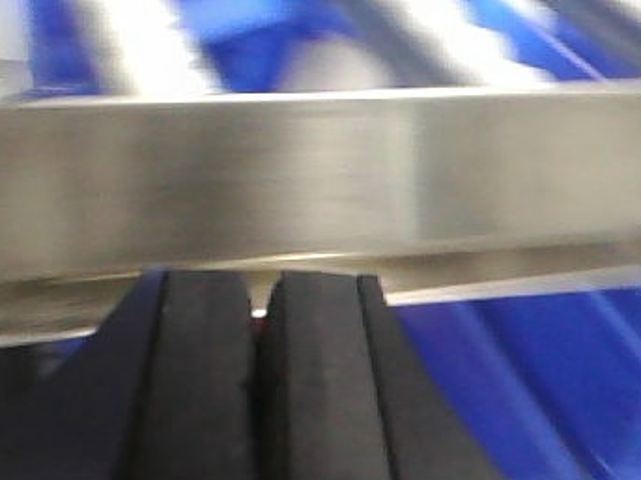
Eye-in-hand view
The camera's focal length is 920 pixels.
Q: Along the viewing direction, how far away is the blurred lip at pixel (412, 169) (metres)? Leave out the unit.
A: 0.339
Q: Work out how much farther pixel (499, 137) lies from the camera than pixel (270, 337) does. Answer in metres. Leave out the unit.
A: 0.247
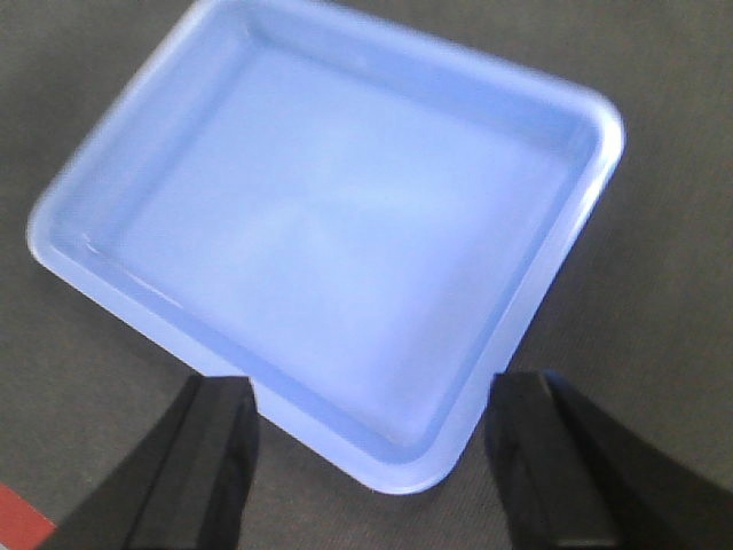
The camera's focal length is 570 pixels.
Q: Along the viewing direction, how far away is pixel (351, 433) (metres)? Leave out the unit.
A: 0.329
